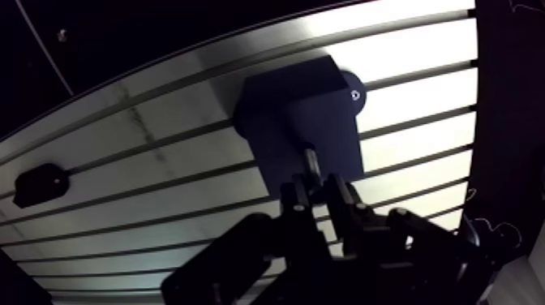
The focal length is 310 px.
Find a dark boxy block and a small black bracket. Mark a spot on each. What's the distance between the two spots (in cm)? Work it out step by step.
Dark boxy block: at (298, 113), depth ≈ 19.8 cm
Small black bracket: at (38, 182), depth ≈ 31.3 cm
Gap across the image ≈ 30.6 cm
Depth gap = 31.3 − 19.8 = 11.5 cm
Distance = √(gap across the image² + depth gap²) = √(30.6² + 11.5²) = 32.7 cm
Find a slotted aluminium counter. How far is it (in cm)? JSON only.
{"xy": [413, 49], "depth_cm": 23.6}
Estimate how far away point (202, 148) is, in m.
0.298
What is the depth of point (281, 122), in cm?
20.1
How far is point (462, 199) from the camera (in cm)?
33.9
